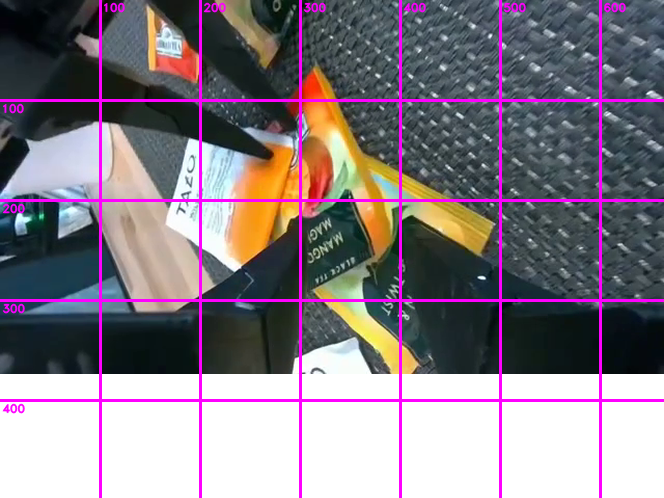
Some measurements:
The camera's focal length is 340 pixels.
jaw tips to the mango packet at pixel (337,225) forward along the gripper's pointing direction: 0.017 m.
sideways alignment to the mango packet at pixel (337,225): Left by 0.008 m.
